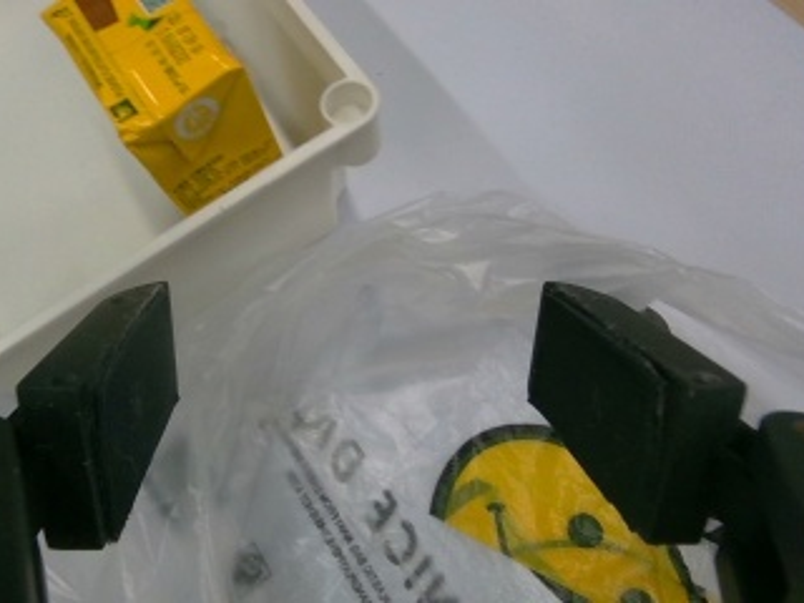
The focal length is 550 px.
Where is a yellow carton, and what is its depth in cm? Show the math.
Location: (167, 79)
Endpoints: (112, 115), (222, 45)
Span in the image = √((222 - 112)² + (115 - 45)²) = 130 px
True span ≈ 3.6 cm
Distance from the camera = focal length × true span / span in the image = 550 × 3.6 / 130 = 15.2 cm
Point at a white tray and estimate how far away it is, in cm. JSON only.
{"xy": [28, 219], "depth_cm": 27.9}
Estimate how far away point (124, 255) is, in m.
0.262
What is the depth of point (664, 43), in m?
0.247
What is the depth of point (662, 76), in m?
0.243
